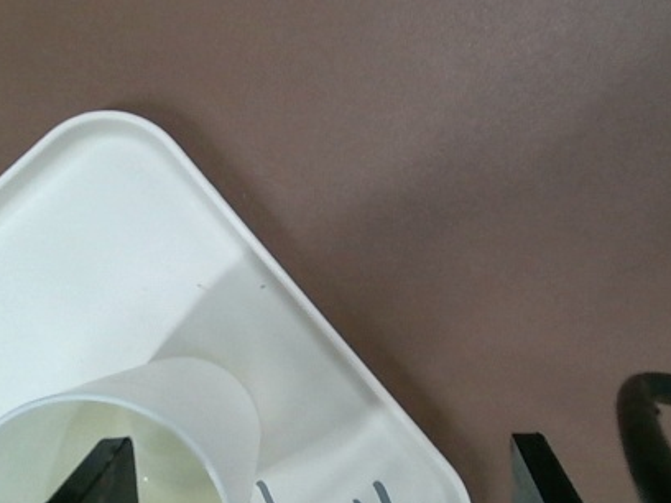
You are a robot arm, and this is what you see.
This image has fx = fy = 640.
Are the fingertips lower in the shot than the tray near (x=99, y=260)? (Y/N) Y
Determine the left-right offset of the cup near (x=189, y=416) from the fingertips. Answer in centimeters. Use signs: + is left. 3.8
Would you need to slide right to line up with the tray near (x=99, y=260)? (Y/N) N
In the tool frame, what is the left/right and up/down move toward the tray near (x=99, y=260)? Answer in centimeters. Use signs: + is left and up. (9.0, 3.2)
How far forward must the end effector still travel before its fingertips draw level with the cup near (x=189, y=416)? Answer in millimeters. 14
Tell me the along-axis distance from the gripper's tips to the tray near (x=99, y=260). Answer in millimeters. 85
